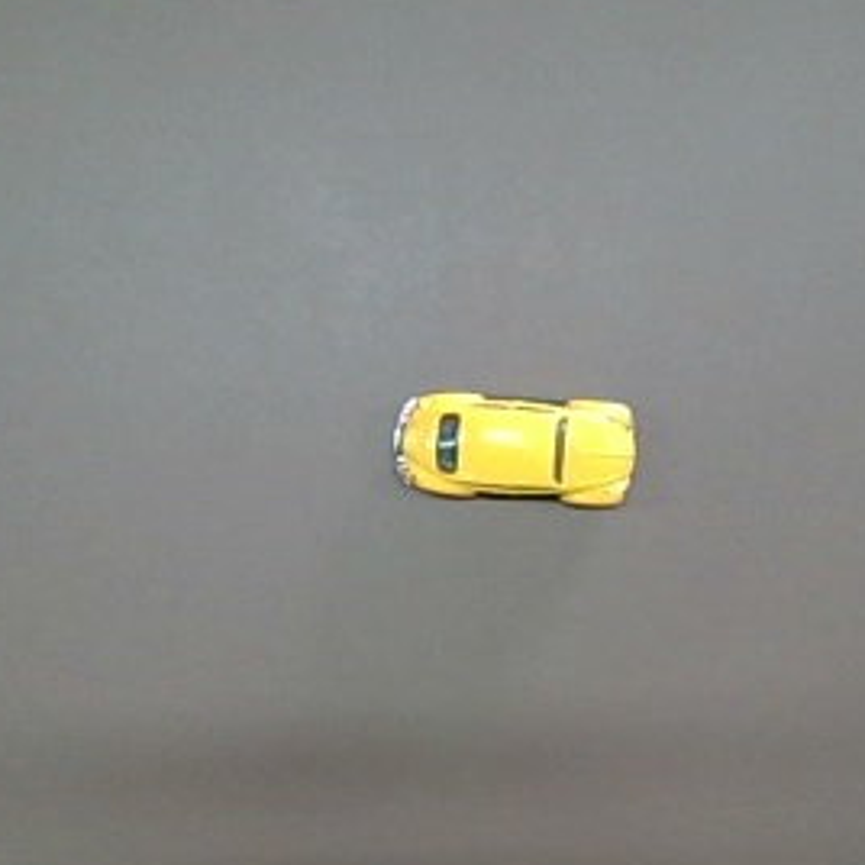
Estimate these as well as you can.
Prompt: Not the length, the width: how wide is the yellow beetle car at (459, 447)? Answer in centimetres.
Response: Approx. 4.3 cm.

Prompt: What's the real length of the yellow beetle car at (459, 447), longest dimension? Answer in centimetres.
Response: Approx. 10.8 cm.

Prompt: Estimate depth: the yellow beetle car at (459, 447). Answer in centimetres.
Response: Approx. 55.6 cm.

